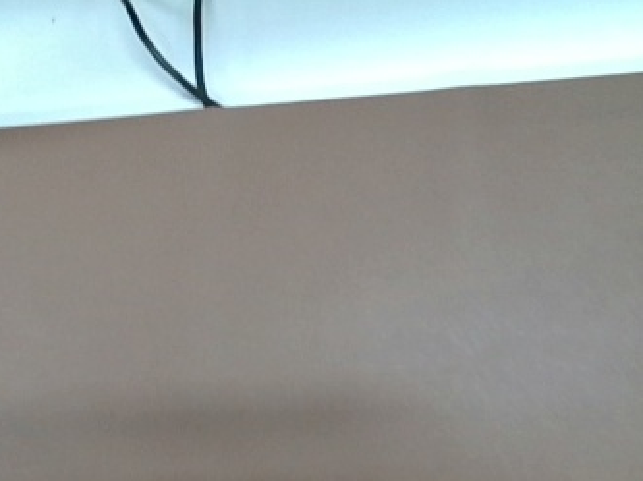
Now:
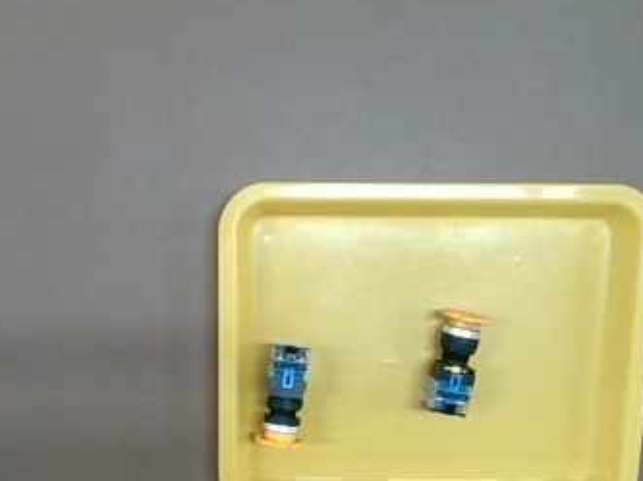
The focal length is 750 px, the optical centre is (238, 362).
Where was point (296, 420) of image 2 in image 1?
out of view
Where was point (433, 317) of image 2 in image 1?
out of view
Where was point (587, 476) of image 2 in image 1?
out of view
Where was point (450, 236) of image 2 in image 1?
out of view
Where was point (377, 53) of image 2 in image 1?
[445, 407]
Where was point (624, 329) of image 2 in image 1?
out of view
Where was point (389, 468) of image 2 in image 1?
out of view
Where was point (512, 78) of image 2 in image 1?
[595, 428]
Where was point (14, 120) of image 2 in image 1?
[90, 480]
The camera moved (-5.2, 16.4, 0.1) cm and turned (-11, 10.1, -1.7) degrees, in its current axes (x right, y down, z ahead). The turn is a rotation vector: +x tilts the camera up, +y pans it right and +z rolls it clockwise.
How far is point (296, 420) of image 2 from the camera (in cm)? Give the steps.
Match in image 1: out of view, so can't triangulate
Estimated depth ≈ 58.3 cm
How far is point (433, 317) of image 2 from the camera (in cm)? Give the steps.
Match in image 1: out of view, so can't triangulate
Estimated depth ≈ 60.2 cm
